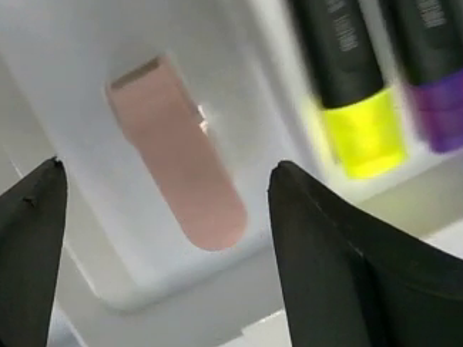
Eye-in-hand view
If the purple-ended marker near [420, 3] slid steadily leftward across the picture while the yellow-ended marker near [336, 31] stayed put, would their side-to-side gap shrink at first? yes
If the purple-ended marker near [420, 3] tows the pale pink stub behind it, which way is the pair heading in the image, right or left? right
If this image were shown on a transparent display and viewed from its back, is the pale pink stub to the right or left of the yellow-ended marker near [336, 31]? right
